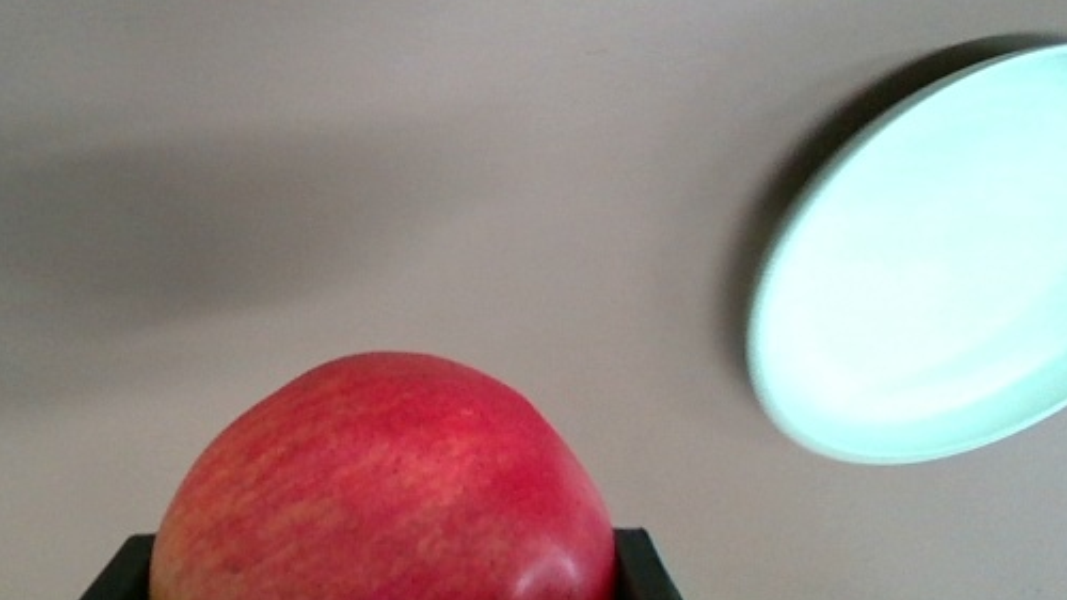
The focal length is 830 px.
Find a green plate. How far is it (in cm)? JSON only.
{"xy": [940, 291], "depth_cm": 40.2}
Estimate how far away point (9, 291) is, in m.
0.337
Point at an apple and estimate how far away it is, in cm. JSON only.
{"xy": [385, 558], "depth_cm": 11.5}
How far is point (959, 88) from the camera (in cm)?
34.4
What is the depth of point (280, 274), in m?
0.351
